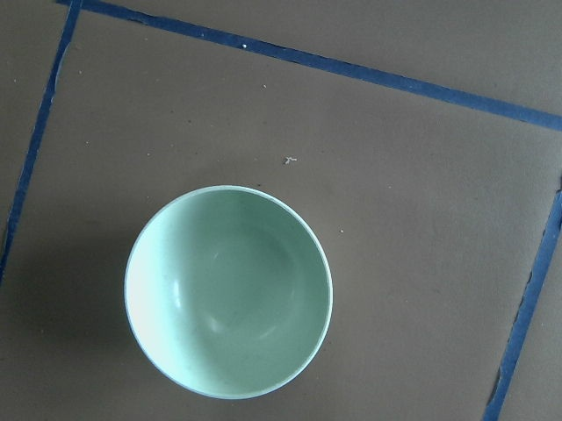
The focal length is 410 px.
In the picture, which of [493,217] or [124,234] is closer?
[493,217]

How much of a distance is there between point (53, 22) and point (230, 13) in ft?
0.493

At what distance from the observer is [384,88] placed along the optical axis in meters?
0.299

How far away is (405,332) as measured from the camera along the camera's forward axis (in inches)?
11.67

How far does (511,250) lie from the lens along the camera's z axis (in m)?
0.287

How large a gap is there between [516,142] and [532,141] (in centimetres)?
1.1

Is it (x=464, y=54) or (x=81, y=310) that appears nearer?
(x=464, y=54)

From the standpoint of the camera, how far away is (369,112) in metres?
0.301

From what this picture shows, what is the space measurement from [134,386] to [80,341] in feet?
0.189

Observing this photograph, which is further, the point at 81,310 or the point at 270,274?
the point at 81,310

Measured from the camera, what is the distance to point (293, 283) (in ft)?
0.955

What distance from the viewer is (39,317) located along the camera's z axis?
333mm

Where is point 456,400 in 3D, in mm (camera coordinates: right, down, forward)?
(125, 138, 291)

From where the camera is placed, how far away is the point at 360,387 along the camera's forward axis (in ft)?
0.985

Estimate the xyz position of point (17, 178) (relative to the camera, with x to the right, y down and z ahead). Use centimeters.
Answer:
(-22.0, -2.6, 33.7)

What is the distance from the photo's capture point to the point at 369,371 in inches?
11.80

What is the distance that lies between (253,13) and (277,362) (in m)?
0.257

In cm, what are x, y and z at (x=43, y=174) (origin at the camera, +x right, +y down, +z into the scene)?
(-19.7, -2.8, 33.4)

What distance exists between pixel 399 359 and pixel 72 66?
34.5cm

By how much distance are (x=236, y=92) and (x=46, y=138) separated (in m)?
0.163

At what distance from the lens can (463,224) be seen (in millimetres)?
292
